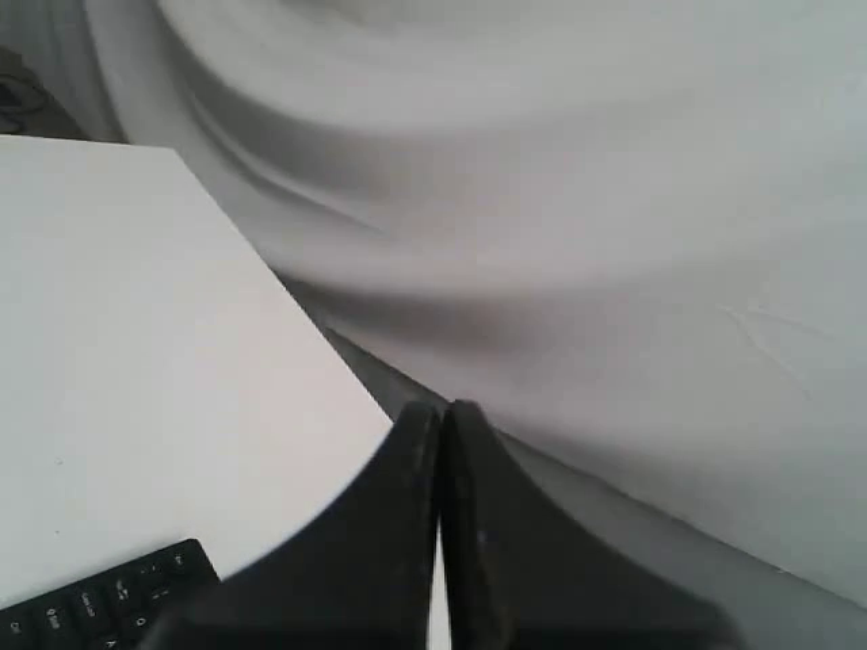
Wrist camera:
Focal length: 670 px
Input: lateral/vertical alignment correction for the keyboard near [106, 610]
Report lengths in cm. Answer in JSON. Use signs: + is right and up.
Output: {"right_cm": -19.3, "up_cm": -24.1}
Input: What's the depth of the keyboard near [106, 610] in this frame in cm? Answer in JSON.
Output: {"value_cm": 40.2}
